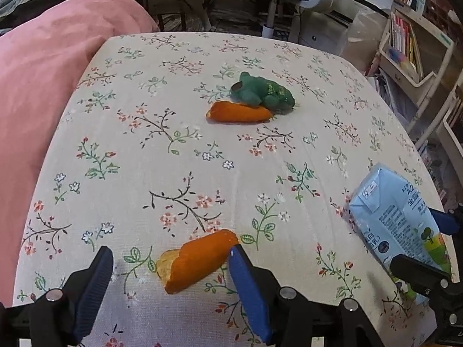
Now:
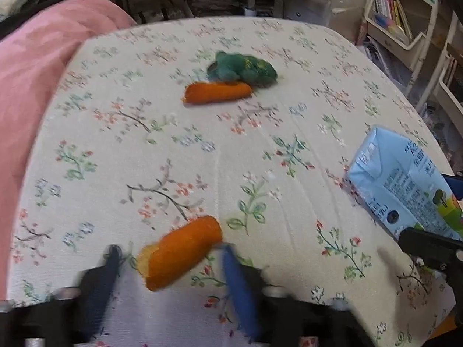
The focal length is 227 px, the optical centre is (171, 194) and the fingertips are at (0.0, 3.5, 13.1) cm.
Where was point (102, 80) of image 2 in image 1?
[127, 82]
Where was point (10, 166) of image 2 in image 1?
[26, 155]
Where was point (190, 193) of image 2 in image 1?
[209, 206]
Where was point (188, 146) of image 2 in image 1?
[209, 161]
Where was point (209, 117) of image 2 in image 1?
[229, 136]
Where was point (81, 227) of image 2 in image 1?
[100, 226]
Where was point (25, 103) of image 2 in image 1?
[47, 92]
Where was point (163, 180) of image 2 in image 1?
[184, 191]
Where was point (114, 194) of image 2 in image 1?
[135, 198]
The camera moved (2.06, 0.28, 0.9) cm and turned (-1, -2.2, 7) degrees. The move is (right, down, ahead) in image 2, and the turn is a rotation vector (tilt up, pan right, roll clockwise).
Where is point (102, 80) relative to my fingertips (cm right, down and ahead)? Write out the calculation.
Same point in image 1: (127, 82)
Lens distortion: too large to triangulate
Depth ≈ 22.7 cm
Right of the camera ≈ -7.8 cm
Down from the camera ≈ -13.0 cm
Offset = (right, down, depth) - fingertips = (-7.8, -13.0, 22.7) - (0.0, 3.5, 13.1) = (-7.8, -16.5, 9.6) cm
Is that point where the fingertips would close? no
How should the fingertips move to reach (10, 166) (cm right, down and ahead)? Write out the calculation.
Same point in image 1: (26, 155)
Lens distortion: too large to triangulate
Depth ≈ 17.0 cm
Right of the camera ≈ -14.9 cm
Down from the camera ≈ -2.5 cm
Offset = (right, down, depth) - fingertips = (-14.9, -2.5, 17.0) - (0.0, 3.5, 13.1) = (-14.9, -6.0, 3.9) cm
Is that point where the fingertips would close? no
